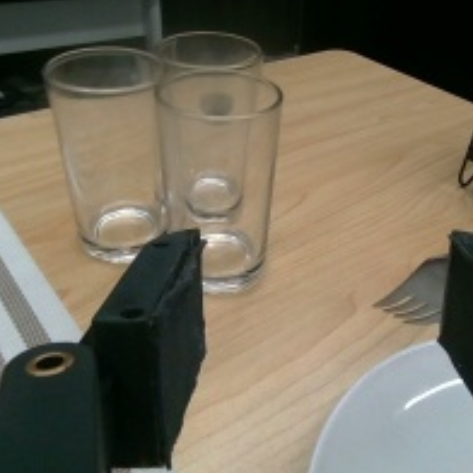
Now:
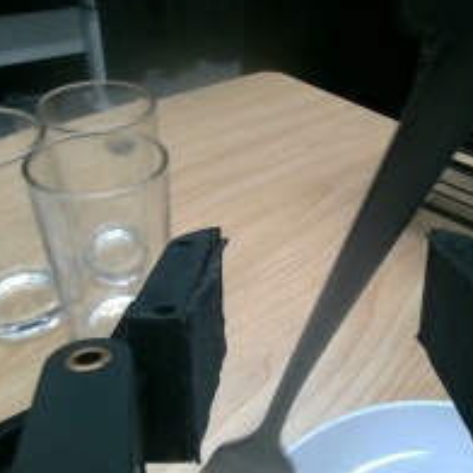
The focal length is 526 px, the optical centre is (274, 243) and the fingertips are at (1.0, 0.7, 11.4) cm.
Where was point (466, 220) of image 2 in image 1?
out of view
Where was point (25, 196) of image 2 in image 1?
[149, 125]
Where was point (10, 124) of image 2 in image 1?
[133, 62]
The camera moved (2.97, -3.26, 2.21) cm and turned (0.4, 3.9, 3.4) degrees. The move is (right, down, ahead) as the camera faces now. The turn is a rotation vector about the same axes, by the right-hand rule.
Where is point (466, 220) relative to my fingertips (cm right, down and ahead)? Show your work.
Match in image 1: out of view, so can't triangulate
Depth ≈ 35.2 cm
Right of the camera = (x − centre x) × depth ÷ focal length = (466 − 274) × 35.2 ÷ 526 = 12.8 cm
Down from the camera = (y − centre y) × depth ÷ focal length = (220 − 243) × 35.2 ÷ 526 = -1.5 cm
From the fingertips = (right, down, depth) − fingertips = (12.8, -1.5, 35.2) − (1.0, 0.7, 11.4) = (11.8, -2.2, 23.8) cm
Between the fingers? no
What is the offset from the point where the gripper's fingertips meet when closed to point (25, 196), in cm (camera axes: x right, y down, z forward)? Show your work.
Match in image 1: (149, 125)
Lens distortion: small
With the camera's turn undone = (149, 125) rotated by (-0.4, -3.9, -3.4) degrees = (104, 135)
Parallax in x = 104 − 25 = 79 px
Pixels from centre = 104 − 274 = -170 px
Depth = (focal length × move right − pixels from centre × move ahead) ÷ parallax = (526 × 2.97 − (-170) × 2.21) ÷ 79 = (1562.22 − (-375.7)) ÷ 79 = 1937.92 ÷ 79 = 24.5 cm
Right of the camera = (x − centre x) × depth ÷ focal length = (25 − 274) × 24.5 ÷ 526 = -11.6 cm
Down from the camera = (y − centre y) × depth ÷ focal length = (196 − 243) × 24.5 ÷ 526 = -2.2 cm
From the fingertips = (right, down, depth) − fingertips = (-11.6, -2.2, 24.5) − (1.0, 0.7, 11.4) = (-12.6, -2.9, 13.1) cm
Between the fingers? no
